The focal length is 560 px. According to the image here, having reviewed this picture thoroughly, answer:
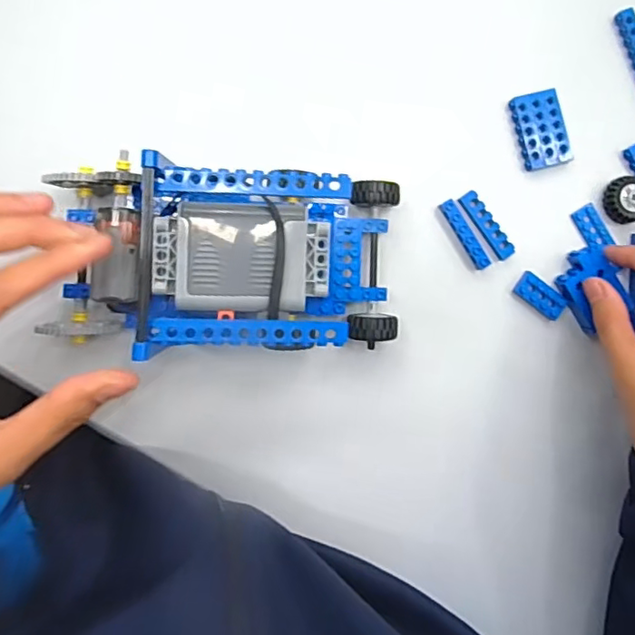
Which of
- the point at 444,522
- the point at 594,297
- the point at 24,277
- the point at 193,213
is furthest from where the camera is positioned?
the point at 444,522

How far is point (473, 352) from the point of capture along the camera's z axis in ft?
1.137

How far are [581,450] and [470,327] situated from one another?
0.348 feet

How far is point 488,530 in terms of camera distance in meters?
0.349

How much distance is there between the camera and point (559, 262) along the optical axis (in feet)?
1.120

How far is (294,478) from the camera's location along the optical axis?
0.353 m

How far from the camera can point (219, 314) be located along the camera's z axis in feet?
0.969

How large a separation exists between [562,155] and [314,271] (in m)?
0.178

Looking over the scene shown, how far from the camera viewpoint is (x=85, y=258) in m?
0.234

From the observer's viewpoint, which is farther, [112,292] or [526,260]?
[526,260]

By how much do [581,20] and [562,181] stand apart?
0.111 m

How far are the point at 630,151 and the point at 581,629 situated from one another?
30.0 cm

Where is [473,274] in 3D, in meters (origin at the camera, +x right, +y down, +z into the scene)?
(0.098, -0.028, 0.341)

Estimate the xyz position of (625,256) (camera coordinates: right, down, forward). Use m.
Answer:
(0.180, -0.036, 0.307)

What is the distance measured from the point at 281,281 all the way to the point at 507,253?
146 mm

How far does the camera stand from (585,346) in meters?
0.346

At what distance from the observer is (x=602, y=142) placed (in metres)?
0.336

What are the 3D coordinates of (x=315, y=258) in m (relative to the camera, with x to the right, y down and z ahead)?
(-0.001, -0.032, 0.291)

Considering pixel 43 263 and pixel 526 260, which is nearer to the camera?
pixel 43 263

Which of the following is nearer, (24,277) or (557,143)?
(24,277)

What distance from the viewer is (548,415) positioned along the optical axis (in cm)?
35.2

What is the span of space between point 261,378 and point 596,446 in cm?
21.5

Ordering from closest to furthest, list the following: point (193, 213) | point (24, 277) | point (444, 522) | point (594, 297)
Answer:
point (24, 277) → point (193, 213) → point (594, 297) → point (444, 522)
